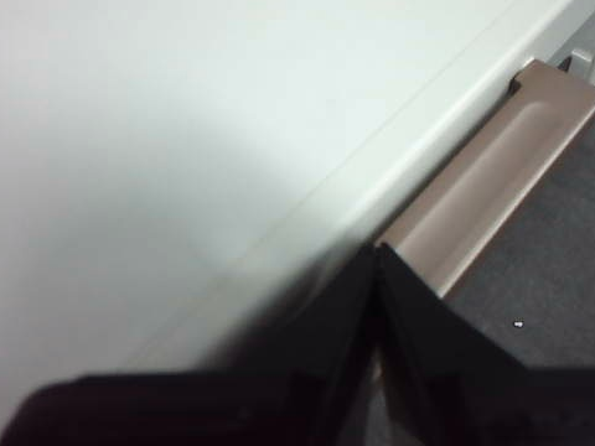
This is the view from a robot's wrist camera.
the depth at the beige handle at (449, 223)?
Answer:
I'd say 152 mm.
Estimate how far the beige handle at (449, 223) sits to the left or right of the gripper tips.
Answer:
For the beige handle at (449, 223): 19 mm to the right.
